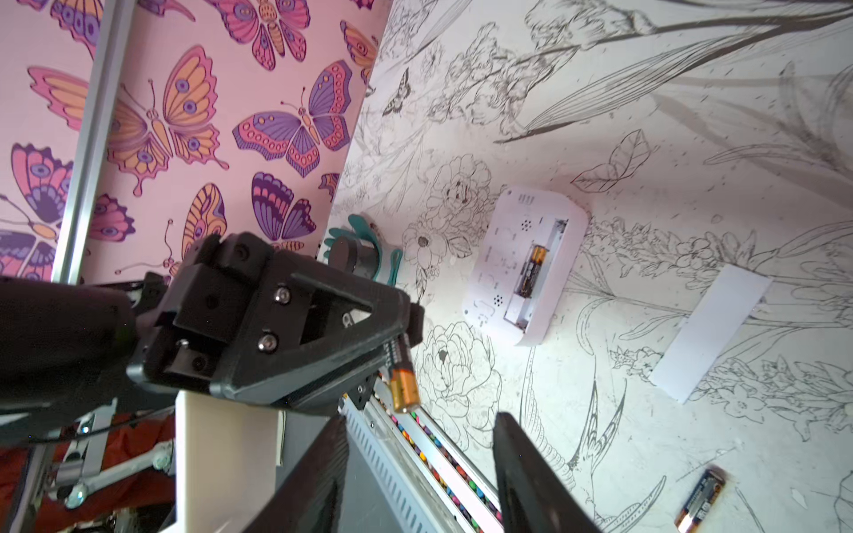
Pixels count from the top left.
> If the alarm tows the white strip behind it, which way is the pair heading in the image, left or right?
left
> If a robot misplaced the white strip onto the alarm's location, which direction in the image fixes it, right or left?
right
